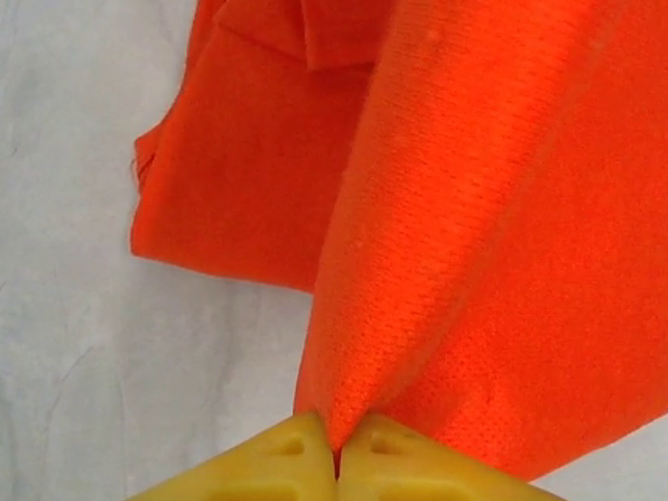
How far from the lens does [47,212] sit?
10.92 inches

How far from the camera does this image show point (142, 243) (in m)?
0.254

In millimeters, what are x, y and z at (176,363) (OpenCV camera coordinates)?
(-68, 48, 265)

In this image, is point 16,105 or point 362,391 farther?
point 16,105

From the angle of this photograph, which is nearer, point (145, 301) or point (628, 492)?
point (628, 492)

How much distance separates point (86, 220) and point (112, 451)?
0.342 feet

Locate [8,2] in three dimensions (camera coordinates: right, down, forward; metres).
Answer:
(-0.151, -0.115, 0.276)

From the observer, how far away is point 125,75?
10.36 inches

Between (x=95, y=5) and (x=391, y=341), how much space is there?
243mm

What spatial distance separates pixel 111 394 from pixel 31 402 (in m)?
0.043

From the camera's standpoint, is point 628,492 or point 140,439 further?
point 140,439

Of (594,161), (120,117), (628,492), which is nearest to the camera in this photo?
(594,161)

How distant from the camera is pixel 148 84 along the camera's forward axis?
0.260 metres

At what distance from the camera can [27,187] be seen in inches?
11.00

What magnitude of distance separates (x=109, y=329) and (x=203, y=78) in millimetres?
118

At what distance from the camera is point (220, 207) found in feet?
0.804

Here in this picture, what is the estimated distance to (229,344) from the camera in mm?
258

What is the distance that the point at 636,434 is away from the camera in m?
0.220

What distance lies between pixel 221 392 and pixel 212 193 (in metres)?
0.084

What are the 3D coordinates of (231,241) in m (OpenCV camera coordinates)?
(-0.041, -0.004, 0.246)

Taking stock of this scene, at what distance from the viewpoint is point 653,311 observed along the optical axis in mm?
194

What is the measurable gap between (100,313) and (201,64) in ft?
0.389

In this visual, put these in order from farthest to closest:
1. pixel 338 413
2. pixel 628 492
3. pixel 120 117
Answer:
pixel 120 117 → pixel 628 492 → pixel 338 413
